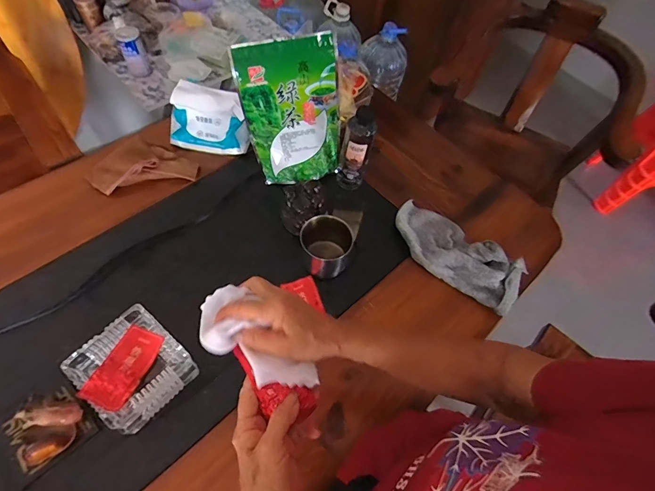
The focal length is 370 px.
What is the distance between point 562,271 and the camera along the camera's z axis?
5.377ft

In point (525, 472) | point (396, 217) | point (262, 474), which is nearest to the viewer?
point (525, 472)

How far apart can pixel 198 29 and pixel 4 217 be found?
31.57 inches

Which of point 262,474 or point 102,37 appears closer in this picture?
point 262,474

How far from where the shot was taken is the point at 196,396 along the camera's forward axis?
54.0 centimetres

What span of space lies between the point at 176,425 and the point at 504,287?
21.96 inches

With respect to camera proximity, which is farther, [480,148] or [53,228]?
[480,148]

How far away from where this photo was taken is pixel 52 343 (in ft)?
1.867

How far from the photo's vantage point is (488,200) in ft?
2.470

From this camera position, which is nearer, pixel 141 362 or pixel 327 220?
pixel 141 362

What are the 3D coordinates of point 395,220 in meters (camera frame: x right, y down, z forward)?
(0.130, -0.049, 0.702)

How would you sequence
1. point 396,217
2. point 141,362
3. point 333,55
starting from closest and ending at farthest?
point 141,362 → point 333,55 → point 396,217

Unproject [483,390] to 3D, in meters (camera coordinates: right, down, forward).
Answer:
(0.158, 0.147, 0.371)

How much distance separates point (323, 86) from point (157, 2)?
1.017m

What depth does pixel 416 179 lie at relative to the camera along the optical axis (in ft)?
2.557

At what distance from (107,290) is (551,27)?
134.0cm

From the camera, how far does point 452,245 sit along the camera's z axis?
0.669 meters

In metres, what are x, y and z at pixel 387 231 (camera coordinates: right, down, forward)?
(0.113, -0.027, 0.697)

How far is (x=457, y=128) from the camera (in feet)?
4.458

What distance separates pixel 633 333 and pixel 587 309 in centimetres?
20.2

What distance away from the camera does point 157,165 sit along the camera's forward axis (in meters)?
0.711

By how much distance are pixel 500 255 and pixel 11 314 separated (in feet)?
2.654

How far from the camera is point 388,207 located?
28.69 inches
